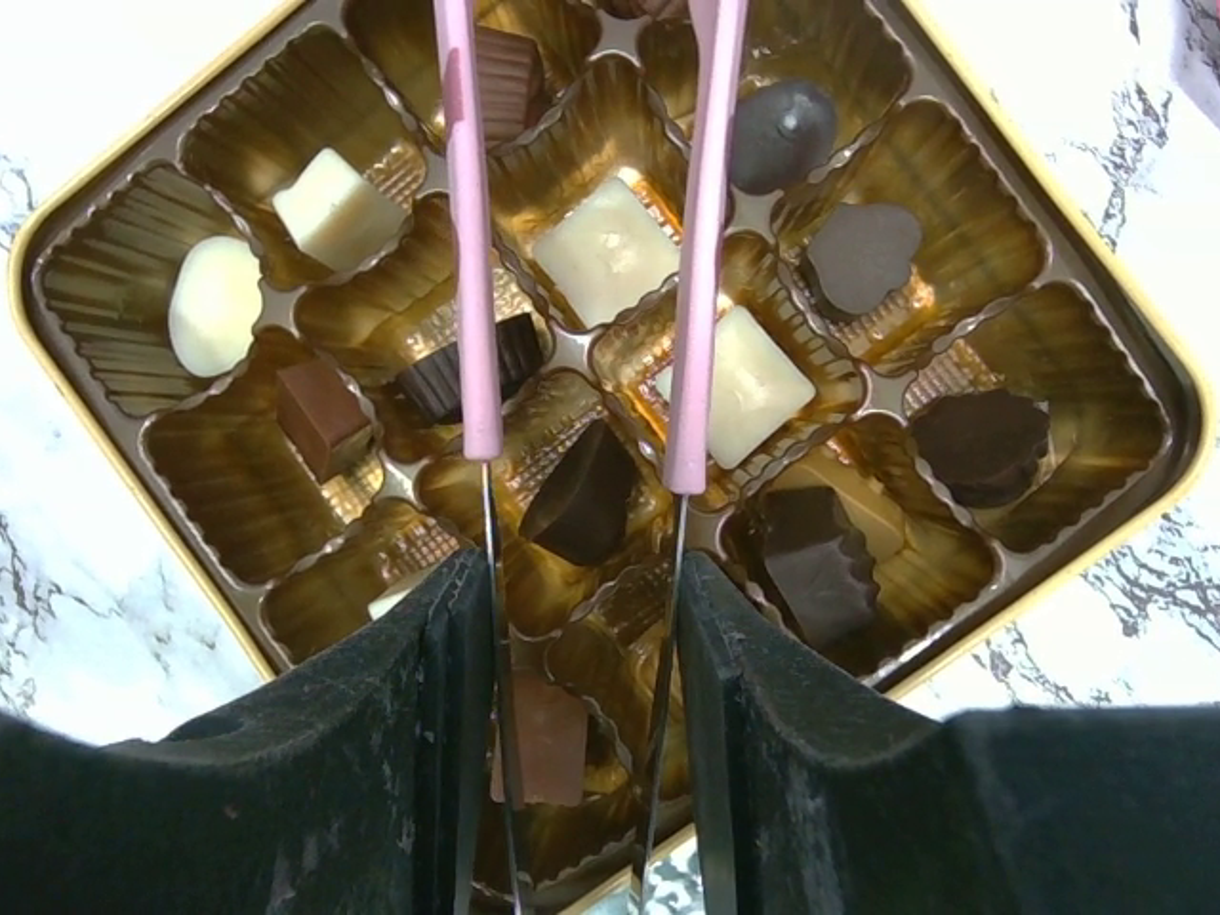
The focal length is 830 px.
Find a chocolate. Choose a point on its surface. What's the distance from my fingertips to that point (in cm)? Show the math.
Where the fingertips would meet: at (585, 568), depth ≈ 14.9 cm
Chocolate: at (572, 523), depth ≈ 18.3 cm
Ahead = object depth - fingertip depth = 18.3 - 14.9 = 3.4 cm
Right of the fingertips ≈ -0.4 cm
Down from the fingertips ≈ -0.6 cm
Straight-line distance = √(ahead² + right² + down²) = √(3.4² + (-0.4)² + (-0.6)²) = 3.5 cm
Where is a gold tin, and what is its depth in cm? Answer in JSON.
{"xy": [1022, 315], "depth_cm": 17.0}
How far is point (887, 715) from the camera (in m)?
0.075
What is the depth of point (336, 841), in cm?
6.2
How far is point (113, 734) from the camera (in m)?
0.233
